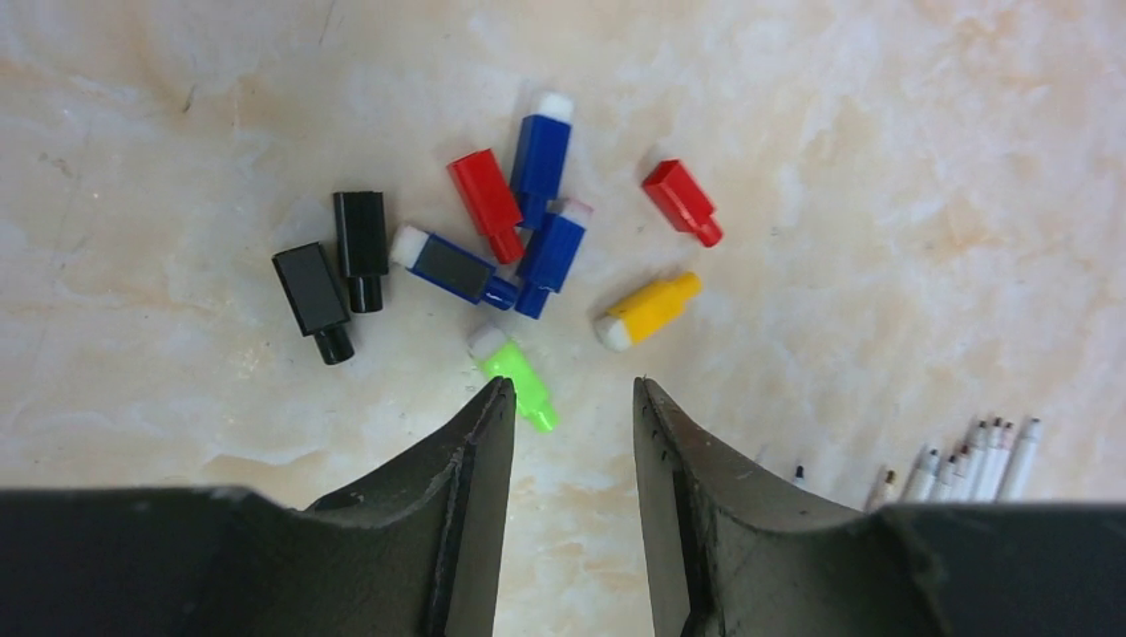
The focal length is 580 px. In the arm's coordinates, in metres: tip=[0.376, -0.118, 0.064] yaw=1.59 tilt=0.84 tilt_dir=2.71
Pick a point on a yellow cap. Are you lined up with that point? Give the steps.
Yellow cap: at (647, 309)
Where the gripper would land if it went straight down: (522, 365)
Offset right in the image ≈ 0.046 m
Offset up in the image ≈ 0.015 m
Image right, in the arm's axes = (cos(yaw), sin(yaw)) = (cos(1.59), sin(1.59)) = (-0.019, 1.000)
Image up, in the arm's axes = (-sin(yaw), cos(yaw)) = (-1.000, -0.019)
Move = offset right × image right + offset up × image up = 0.046 × (-0.019, 1.000) + 0.015 × (-1.000, -0.019) = (-0.016, 0.046) m
New position = tip + move = (0.376, -0.118) + (-0.016, 0.046) = (0.360, -0.072) m
Distance to move = √((-0.016)² + 0.046²) = 0.049 m
Lined up (within 0.02 m)? 0.049 ≥ 0.02, so no
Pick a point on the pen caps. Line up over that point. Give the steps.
Pen caps: at (554, 251)
Where the gripper would land if it went straight down: (522, 365)
Offset right in the image ≈ 0.011 m
Offset up in the image ≈ 0.036 m
Image right, in the arm's axes = (cos(yaw), sin(yaw)) = (cos(1.59), sin(1.59)) = (-0.019, 1.000)
Image up, in the arm's axes = (-sin(yaw), cos(yaw)) = (-1.000, -0.019)
Move = offset right × image right + offset up × image up = 0.011 × (-0.019, 1.000) + 0.036 × (-1.000, -0.019) = (-0.036, 0.010) m
New position = tip + move = (0.376, -0.118) + (-0.036, 0.010) = (0.340, -0.108) m
Distance to move = √((-0.036)² + 0.010²) = 0.037 m
Lined up before moving (within 0.02 m)? 0.037 ≥ 0.02, so no
